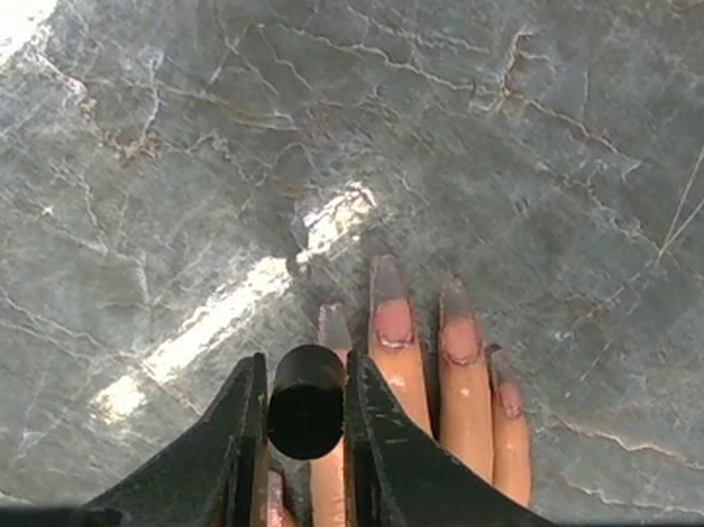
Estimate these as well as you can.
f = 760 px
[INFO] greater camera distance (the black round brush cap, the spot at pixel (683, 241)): the spot at pixel (683, 241)
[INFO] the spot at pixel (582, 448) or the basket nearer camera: no basket visible
